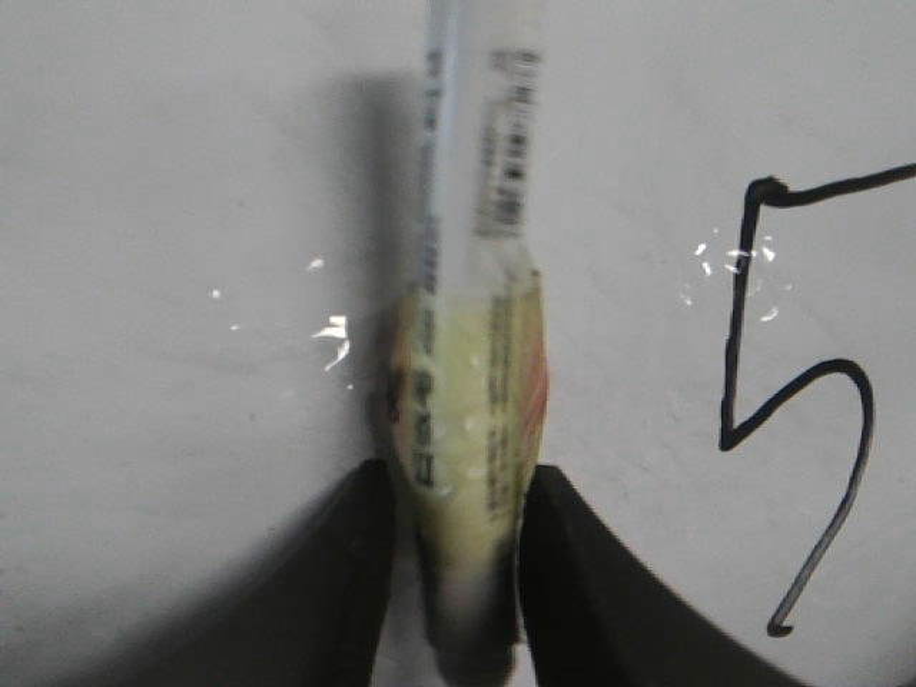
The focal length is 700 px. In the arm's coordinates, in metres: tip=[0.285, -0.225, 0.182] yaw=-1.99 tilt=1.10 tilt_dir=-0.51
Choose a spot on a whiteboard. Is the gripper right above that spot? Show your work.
Whiteboard: at (208, 171)
Going straight down, the gripper lands at: (456, 515)
Gap right in the picture ≈ -0.048 m
Gap up in the picture ≈ 0.041 m
Picture right, in the arm's axes = (cos(yaw), sin(yaw)) = (cos(-1.99), sin(-1.99)) = (-0.407, -0.913)
Picture up, in the arm's axes = (-sin(yaw), cos(yaw)) = (0.913, -0.407)
Move = gap right × picture right + gap up × picture up = -0.048 × (-0.407, -0.913) + 0.041 × (0.913, -0.407) = (0.057, 0.027) m
Goal = tip + move = (0.285, -0.225) + (0.057, 0.027) = (0.342, -0.198) m
Distance to move = √(0.057² + 0.027²) = 0.063 m
Lined up (within 0.02 m)? 0.063 ≥ 0.02, so no
